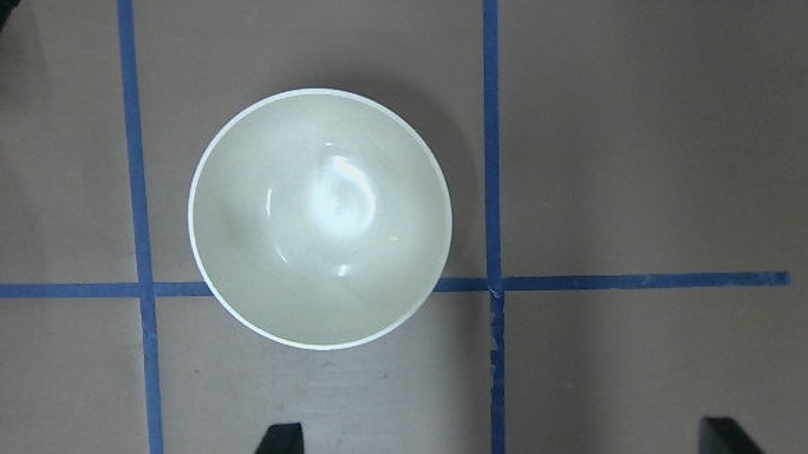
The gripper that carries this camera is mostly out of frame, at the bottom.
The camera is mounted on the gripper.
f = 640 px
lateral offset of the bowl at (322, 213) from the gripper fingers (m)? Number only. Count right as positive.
-0.100
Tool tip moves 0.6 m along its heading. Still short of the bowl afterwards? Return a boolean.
False
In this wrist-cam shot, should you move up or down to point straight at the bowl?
up
